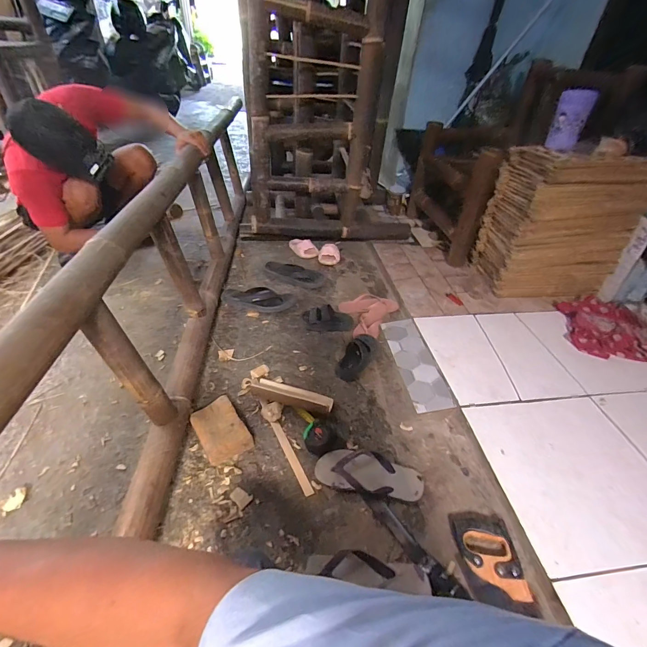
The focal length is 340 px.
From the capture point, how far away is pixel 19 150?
1092 millimetres

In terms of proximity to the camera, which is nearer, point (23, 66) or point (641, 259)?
point (641, 259)

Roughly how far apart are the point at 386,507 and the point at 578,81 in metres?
1.636

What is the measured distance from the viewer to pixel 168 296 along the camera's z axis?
1375 mm

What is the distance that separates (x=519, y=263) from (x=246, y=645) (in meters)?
1.345

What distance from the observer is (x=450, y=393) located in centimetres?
99.1

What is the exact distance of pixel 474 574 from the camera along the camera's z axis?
2.240 ft

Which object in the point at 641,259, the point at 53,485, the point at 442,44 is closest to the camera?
the point at 53,485

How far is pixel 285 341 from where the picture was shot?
1.185 m

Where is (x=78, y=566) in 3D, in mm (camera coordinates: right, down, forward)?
(-180, 178, 253)

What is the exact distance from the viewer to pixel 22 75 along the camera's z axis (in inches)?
70.75

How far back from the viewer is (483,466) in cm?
85.7

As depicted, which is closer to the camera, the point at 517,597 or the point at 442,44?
the point at 517,597

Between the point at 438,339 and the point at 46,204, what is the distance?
1.419 meters

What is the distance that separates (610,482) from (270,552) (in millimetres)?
773

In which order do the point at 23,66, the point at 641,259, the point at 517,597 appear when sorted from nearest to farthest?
the point at 517,597, the point at 641,259, the point at 23,66

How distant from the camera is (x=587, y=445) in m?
0.864

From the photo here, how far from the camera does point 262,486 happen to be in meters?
0.823

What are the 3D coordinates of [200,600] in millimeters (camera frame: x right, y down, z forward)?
(-86, 195, 242)

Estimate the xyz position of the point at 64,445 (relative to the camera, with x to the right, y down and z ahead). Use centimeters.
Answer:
(-66.2, 31.3, 87.9)

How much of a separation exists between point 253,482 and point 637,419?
1.092 meters

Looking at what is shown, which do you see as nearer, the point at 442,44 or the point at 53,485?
the point at 53,485

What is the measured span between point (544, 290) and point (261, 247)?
3.924ft
